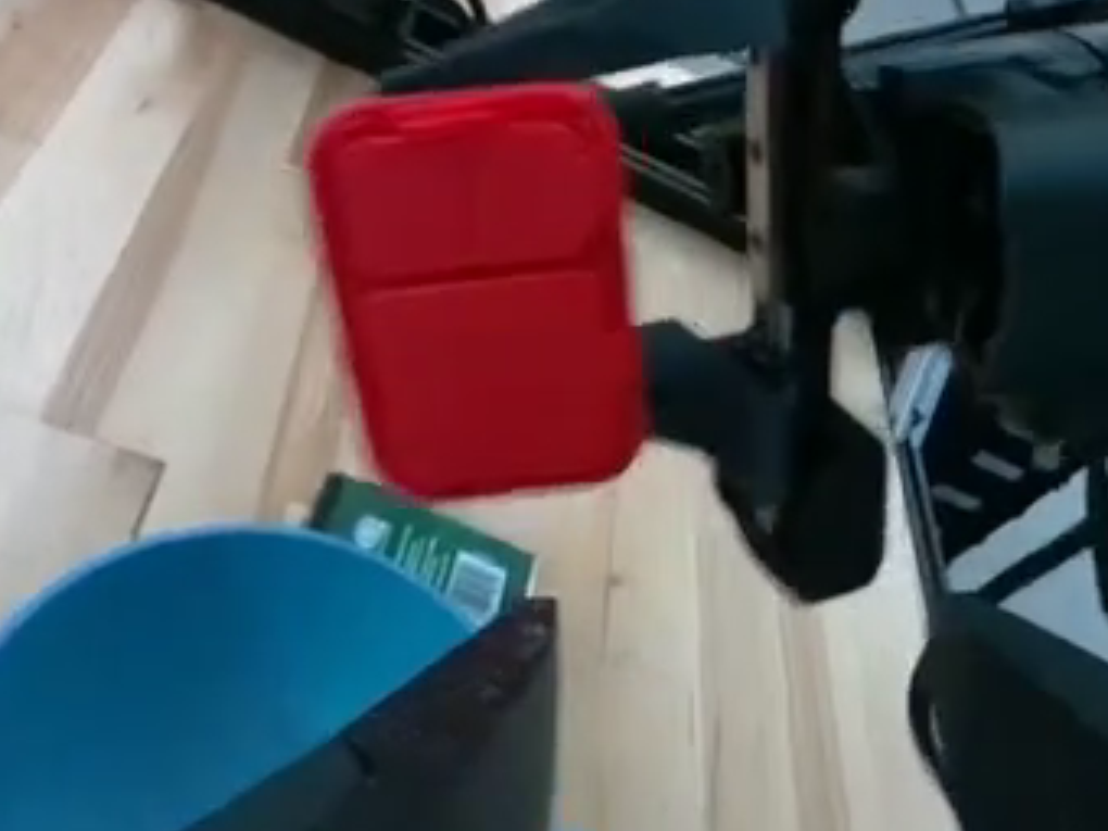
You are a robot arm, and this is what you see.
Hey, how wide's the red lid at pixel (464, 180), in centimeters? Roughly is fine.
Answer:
4 cm.
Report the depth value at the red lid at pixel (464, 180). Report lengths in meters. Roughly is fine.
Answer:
0.16 m.
